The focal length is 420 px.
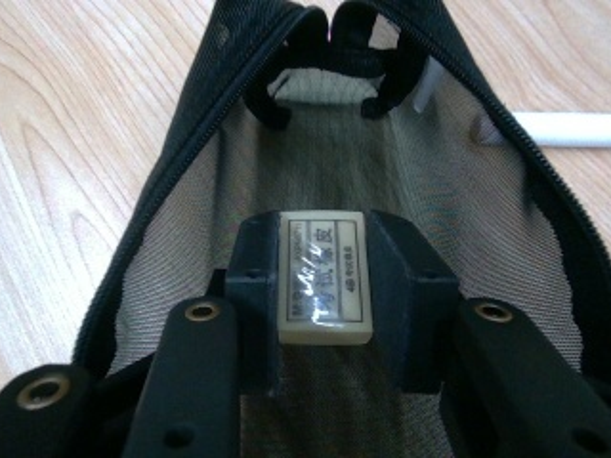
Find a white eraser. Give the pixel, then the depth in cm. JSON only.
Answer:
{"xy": [327, 308], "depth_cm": 9.2}

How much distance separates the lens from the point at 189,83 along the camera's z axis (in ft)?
0.345

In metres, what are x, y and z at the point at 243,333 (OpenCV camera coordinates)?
(-0.012, 0.019, 0.076)

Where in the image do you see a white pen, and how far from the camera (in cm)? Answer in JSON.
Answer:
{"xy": [604, 130], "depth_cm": 16.2}

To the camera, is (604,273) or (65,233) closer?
(604,273)

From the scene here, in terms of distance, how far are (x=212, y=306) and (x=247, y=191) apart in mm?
94

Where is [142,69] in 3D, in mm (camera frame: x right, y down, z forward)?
(-72, -70, 178)

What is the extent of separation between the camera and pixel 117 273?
6.8 cm

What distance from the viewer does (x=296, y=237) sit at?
101 millimetres

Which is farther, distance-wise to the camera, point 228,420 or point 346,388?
point 346,388

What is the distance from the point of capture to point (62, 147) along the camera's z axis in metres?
0.167

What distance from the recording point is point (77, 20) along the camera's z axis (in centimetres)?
18.5

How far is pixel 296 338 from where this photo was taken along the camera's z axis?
0.296ft

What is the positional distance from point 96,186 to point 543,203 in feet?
0.503

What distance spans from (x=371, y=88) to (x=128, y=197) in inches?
4.19

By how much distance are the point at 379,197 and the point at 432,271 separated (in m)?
0.089

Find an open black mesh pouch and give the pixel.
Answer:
(193, 172)

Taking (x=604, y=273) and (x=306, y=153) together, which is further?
(x=306, y=153)

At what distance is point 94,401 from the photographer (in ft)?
0.193

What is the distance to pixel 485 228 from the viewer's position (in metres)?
0.161
